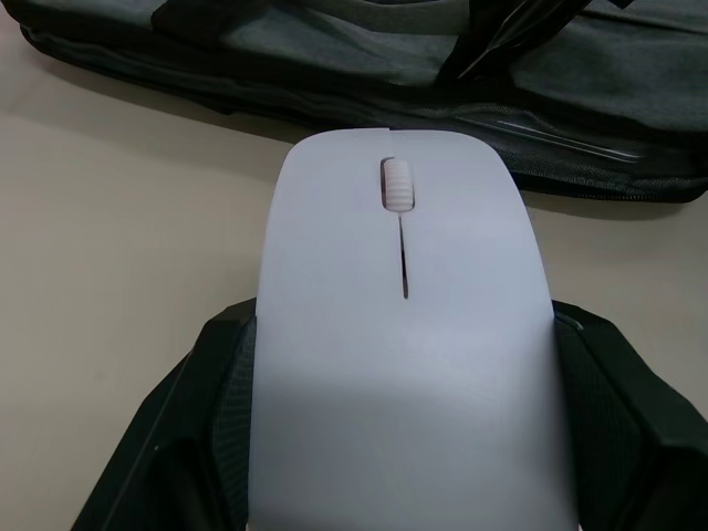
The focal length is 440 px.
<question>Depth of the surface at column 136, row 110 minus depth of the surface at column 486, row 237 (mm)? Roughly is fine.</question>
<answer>~134 mm</answer>
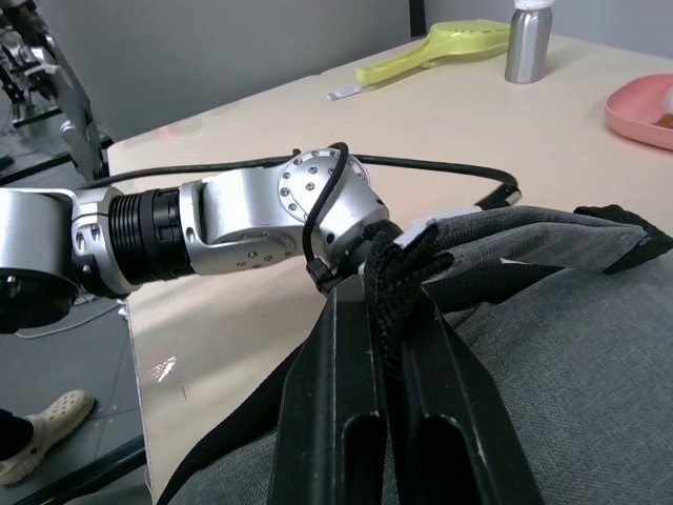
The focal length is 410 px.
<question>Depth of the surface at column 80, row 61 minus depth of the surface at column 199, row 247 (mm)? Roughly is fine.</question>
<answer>~418 mm</answer>
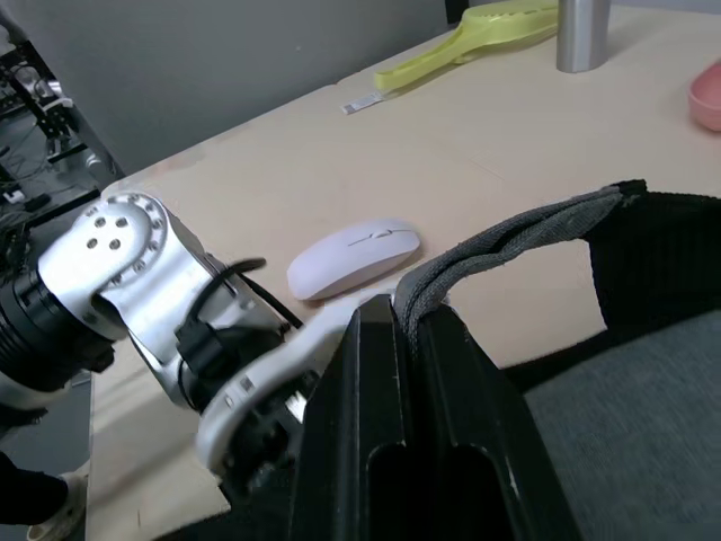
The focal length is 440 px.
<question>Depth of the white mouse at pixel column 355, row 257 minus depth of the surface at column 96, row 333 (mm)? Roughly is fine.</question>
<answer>~115 mm</answer>
